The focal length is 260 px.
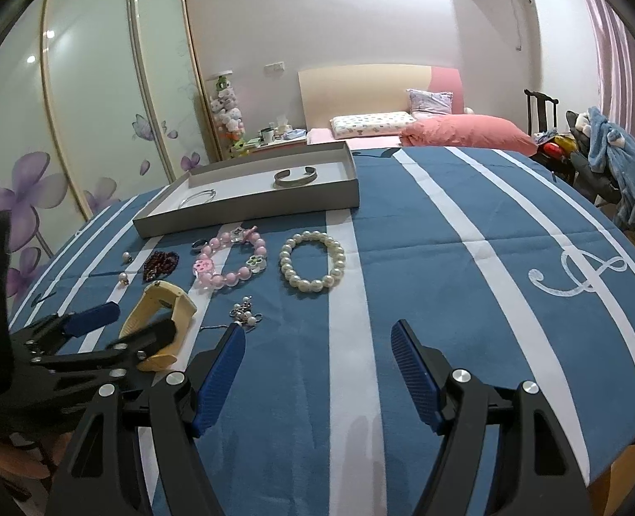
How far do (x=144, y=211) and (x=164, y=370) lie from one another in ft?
0.96

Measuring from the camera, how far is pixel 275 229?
281mm

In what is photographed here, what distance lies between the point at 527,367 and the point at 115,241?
1.833 feet

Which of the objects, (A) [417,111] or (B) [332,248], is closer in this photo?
(B) [332,248]

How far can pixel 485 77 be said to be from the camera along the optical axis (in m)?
1.65

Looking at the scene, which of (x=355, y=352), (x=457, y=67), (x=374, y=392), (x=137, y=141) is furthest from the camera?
(x=457, y=67)

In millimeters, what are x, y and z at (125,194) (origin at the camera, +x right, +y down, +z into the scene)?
(-1030, -339, 1068)

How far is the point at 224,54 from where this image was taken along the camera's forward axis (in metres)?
1.65

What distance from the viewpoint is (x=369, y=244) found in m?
0.23

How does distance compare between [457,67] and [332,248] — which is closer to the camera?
[332,248]

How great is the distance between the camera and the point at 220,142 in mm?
2051

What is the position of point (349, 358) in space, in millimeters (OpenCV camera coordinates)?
(19, 61, 149)

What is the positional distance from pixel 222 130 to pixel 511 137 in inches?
84.30

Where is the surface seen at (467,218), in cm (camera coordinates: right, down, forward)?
(16.4, -4.3, 24.7)

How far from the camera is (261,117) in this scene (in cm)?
204.3

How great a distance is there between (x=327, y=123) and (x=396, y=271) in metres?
2.17

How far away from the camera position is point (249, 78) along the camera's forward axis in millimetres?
1816

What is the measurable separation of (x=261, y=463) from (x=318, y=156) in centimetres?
44.8

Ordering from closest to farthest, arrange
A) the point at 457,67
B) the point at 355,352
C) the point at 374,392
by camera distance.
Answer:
the point at 374,392, the point at 355,352, the point at 457,67

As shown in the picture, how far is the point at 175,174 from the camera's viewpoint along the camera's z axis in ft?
5.01

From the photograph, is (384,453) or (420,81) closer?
(384,453)

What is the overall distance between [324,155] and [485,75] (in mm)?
2579

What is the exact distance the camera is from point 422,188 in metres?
0.31
